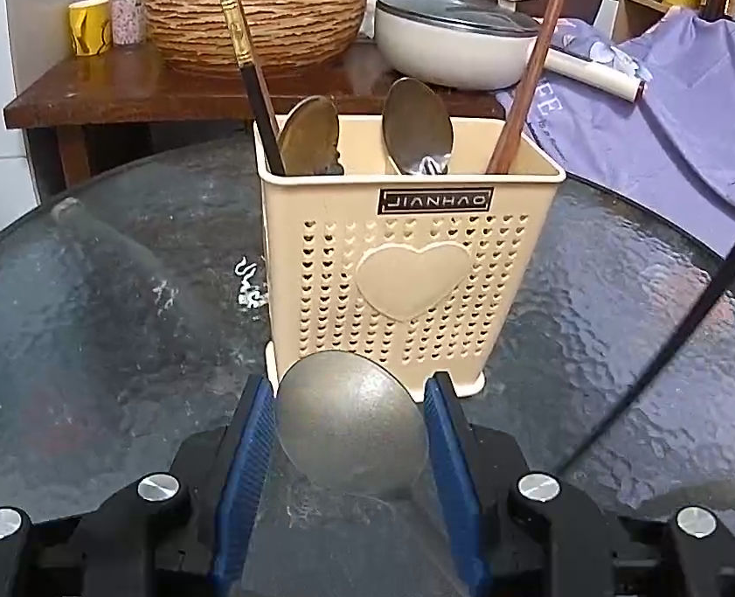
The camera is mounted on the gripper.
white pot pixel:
column 459, row 38
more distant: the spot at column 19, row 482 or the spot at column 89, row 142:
spot at column 89, row 142
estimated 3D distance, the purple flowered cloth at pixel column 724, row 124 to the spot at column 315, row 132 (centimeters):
85.7
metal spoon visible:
yes
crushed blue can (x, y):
not in the image
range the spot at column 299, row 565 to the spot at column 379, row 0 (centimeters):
81.4
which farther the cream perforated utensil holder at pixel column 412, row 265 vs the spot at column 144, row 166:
spot at column 144, row 166
